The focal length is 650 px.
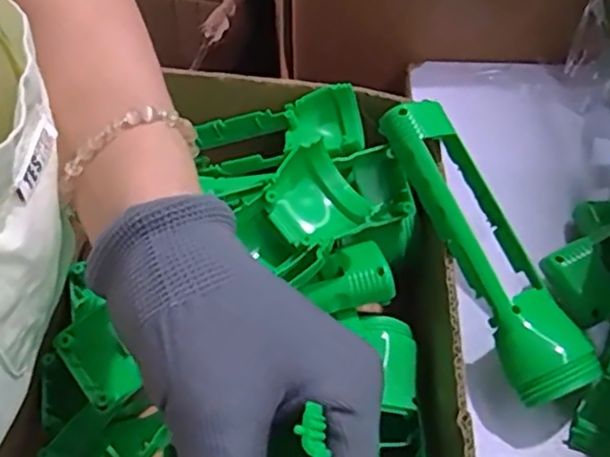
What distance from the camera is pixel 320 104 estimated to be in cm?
40.4

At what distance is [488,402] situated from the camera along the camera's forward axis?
33.5 centimetres

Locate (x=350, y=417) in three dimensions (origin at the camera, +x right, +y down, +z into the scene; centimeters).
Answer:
(1.3, 5.2, 19.1)

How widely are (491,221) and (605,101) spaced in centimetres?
16.9

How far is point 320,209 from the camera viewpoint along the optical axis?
346 mm

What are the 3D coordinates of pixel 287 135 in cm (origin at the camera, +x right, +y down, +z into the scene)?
(-1.2, -6.0, 40.9)

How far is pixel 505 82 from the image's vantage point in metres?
0.49

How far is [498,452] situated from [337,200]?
143 millimetres

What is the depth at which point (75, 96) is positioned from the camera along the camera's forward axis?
0.24m

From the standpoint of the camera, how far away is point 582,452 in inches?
12.56

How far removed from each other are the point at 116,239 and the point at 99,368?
131 millimetres

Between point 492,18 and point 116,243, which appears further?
point 492,18

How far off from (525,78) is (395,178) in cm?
18.3

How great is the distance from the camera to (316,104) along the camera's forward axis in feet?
1.32

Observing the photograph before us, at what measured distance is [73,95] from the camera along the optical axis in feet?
0.80

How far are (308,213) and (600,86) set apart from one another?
256mm

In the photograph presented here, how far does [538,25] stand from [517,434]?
0.30 m

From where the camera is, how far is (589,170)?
0.43 metres

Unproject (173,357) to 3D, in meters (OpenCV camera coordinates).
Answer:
(-0.037, 0.035, 0.185)
